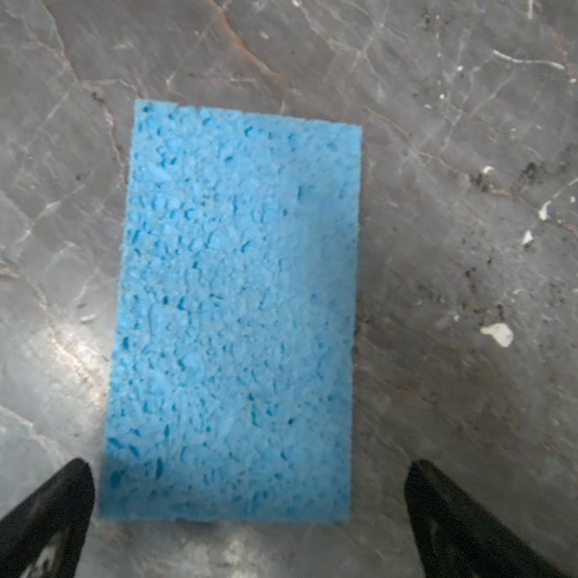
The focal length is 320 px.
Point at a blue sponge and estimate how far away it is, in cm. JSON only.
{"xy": [228, 428], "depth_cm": 10.0}
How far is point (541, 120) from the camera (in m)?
0.14
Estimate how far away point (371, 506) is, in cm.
11.7
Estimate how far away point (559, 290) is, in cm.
13.1
